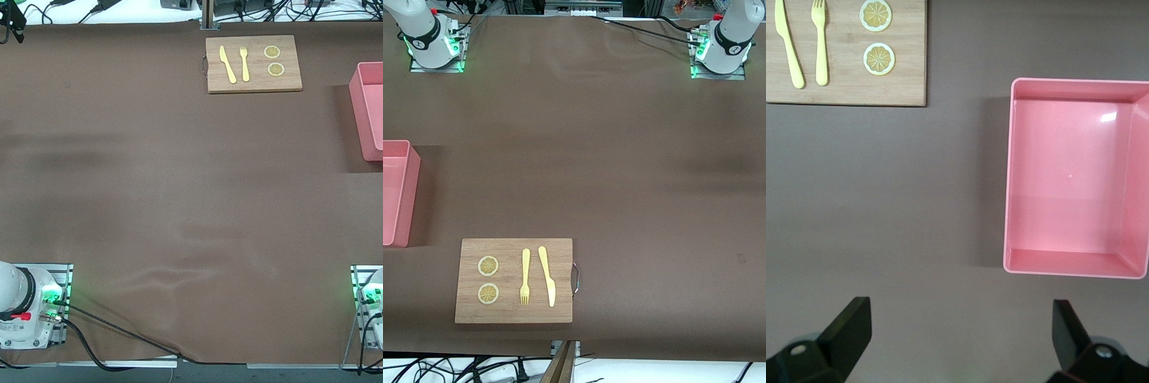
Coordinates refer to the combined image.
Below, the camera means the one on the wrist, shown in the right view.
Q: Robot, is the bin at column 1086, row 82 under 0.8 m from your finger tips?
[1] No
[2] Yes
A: 2
